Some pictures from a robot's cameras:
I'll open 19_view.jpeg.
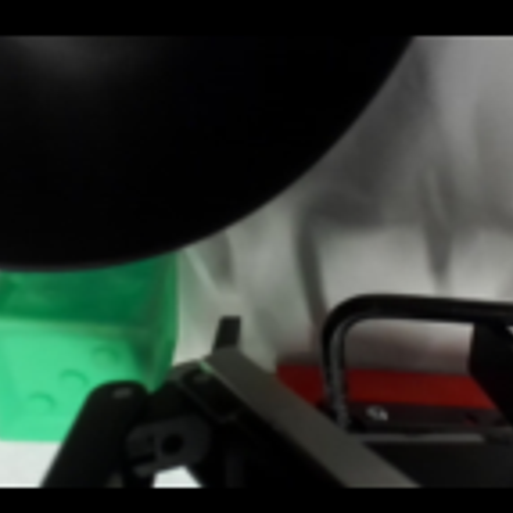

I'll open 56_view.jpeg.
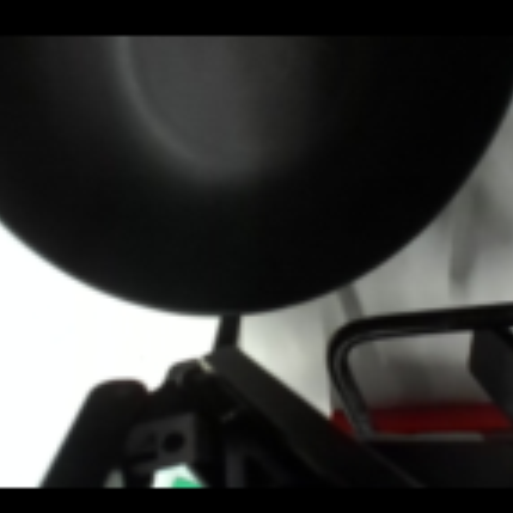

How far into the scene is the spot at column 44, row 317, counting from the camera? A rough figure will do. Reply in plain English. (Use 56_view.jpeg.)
The spot at column 44, row 317 appears at a camera distance of 23 cm.
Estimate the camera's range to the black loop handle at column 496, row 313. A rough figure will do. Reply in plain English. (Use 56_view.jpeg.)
Looking through the camera, the black loop handle at column 496, row 313 is about 13 cm away.
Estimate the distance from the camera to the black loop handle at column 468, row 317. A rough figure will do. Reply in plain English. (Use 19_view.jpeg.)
The camera depth at the black loop handle at column 468, row 317 is 13 cm.
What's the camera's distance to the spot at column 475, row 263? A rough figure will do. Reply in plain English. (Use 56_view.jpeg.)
From where the picture was taken, the spot at column 475, row 263 is about 18 cm away.
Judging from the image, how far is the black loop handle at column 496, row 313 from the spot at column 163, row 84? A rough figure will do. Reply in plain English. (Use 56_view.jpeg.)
The real-world distance between the black loop handle at column 496, row 313 and the spot at column 163, row 84 is approximately 15 cm.
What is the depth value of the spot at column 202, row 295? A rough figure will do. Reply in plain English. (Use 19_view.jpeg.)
Seen from the camera, the spot at column 202, row 295 lies at a depth of 18 cm.
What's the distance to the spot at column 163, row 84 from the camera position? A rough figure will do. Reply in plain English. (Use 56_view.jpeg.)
The distance between the lens and the spot at column 163, row 84 is 18 cm.
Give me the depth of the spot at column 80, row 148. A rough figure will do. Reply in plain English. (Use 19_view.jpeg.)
The estimated depth of the spot at column 80, row 148 from the camera is 13 cm.
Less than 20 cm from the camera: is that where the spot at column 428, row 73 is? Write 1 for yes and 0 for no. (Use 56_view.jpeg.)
1
